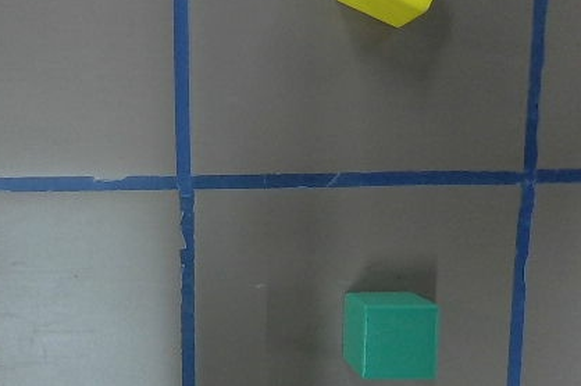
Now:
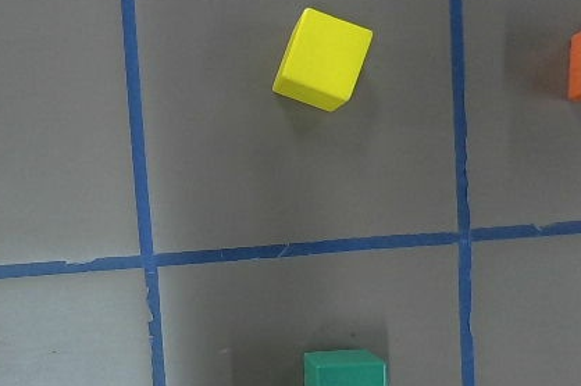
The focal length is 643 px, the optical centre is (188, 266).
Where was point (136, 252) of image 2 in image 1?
[172, 172]
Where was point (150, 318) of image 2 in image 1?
[183, 245]
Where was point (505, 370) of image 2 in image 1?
[556, 323]
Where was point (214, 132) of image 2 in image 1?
[267, 42]
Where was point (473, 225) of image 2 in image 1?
[539, 165]
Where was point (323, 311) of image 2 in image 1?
[369, 249]
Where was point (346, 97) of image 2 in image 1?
[424, 8]
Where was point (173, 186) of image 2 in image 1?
[217, 101]
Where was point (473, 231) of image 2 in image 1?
[538, 171]
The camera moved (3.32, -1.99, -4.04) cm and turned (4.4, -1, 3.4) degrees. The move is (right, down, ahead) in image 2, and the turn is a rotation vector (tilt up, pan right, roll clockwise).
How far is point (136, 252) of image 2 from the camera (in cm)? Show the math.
In image 1: (172, 172)
Lens distortion: small
Corrected for the turn = (172, 172) rotated by (-4.4, 1, -3.4) degrees = (179, 223)
Parallax in x = 179 − 136 = 43 px
Pixels from centre = 179 − 188 = -9 px
Depth = (focal length × move right − pixels from centre × move ahead) ÷ parallax = (643 × 3.32 − (-9) × (-4.04)) ÷ 43 = (2134.76 − 36.36) ÷ 43 = 2098.4 ÷ 43 = 48.8 cm
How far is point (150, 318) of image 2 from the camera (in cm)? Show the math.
In image 1: (183, 245)
Lens distortion: small
Corrected for the turn = (183, 245) rotated by (-4.4, 1, -3.4) degrees = (194, 294)
Parallax in x = 194 − 150 = 44 px
Pixels from centre = 194 − 188 = 6 px
Depth = (focal length × move right − pixels from centre × move ahead) ÷ parallax = (643 × 3.32 − 6 × (-4.04)) ÷ 44 = (2134.76 − (-24.24)) ÷ 44 = 2159 ÷ 44 = 49.1 cm
